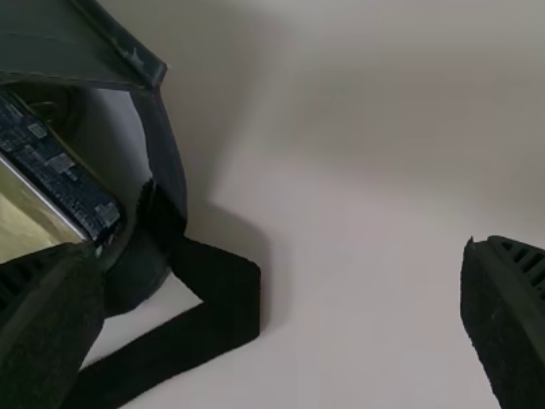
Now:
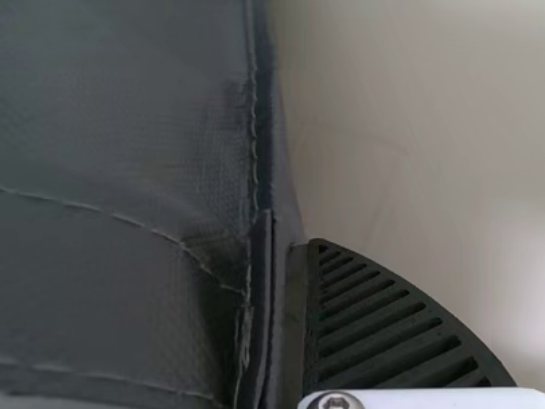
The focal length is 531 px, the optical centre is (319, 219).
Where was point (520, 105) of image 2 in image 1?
[222, 74]
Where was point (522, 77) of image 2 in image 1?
[225, 54]
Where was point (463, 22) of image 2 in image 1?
[188, 10]
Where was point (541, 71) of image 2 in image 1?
[236, 50]
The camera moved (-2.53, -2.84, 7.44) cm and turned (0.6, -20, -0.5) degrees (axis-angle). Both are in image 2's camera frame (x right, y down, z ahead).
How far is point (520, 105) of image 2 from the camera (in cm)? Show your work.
In image 1: (222, 74)
Lens distortion: small
With the camera's turn undone = (222, 74) rotated by (-0.6, 20, 0.5) degrees = (411, 80)
Disparity in x = 411 − 520 = -109 px
Pixels from centre = 411 − 319 = 92 px
Depth = (focal length × move right − pixels from centre × move ahead) ÷ disparity = (531 × (-2.53) − 92 × 7.44) ÷ (-109) = (-1343.43 − 684.48) ÷ (-109) = -2027.91 ÷ (-109) = 18.6 cm
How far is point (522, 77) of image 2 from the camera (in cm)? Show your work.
In image 1: (225, 54)
Lens distortion: small
With the camera's turn undone = (225, 54) rotated by (-0.6, 20, 0.5) degrees = (414, 60)
Disparity in x = 414 − 522 = -108 px
Pixels from centre = 414 − 319 = 95 px
Depth = (focal length × move right − pixels from centre × move ahead) ÷ disparity = (531 × (-2.53) − 95 × 7.44) ÷ (-108) = (-1343.43 − 706.8) ÷ (-108) = -2050.23 ÷ (-108) = 19.0 cm
